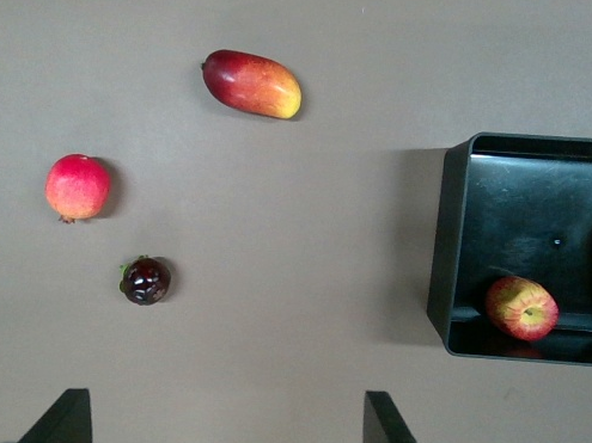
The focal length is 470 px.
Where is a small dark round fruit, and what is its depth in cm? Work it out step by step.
Pixel: (146, 281)
Edges: (123, 274), (169, 288)
Apparent size = √((169 − 123)² + (288 − 274)²) = 48 px
True size ≈ 5.9 cm
Distance from the camera = focal length × true size ÷ apparent size = 470 × 5.9 ÷ 48 = 57.8 cm
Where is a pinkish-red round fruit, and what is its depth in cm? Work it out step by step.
Pixel: (78, 186)
Edges: (66, 220), (87, 157)
Apparent size = √((87 − 66)² + (220 − 157)²) = 66 px
True size ≈ 8.1 cm
Distance from the camera = focal length × true size ÷ apparent size = 470 × 8.1 ÷ 66 = 57.7 cm
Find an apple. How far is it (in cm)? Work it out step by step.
Pixel: (523, 308)
Edges: (508, 335), (535, 281)
Apparent size = √((535 − 508)² + (335 − 281)²) = 60 px
True size ≈ 6.9 cm
Distance from the camera = focal length × true size ÷ apparent size = 470 × 6.9 ÷ 60 = 54.0 cm
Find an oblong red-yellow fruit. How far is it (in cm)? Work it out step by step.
Pixel: (252, 84)
Edges: (202, 70), (301, 98)
Apparent size = √((301 − 202)² + (98 − 70)²) = 103 px
True size ≈ 11.9 cm
Distance from the camera = focal length × true size ÷ apparent size = 470 × 11.9 ÷ 103 = 54.3 cm
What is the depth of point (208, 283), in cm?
61.9
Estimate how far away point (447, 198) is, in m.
0.542
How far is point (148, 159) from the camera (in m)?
0.599
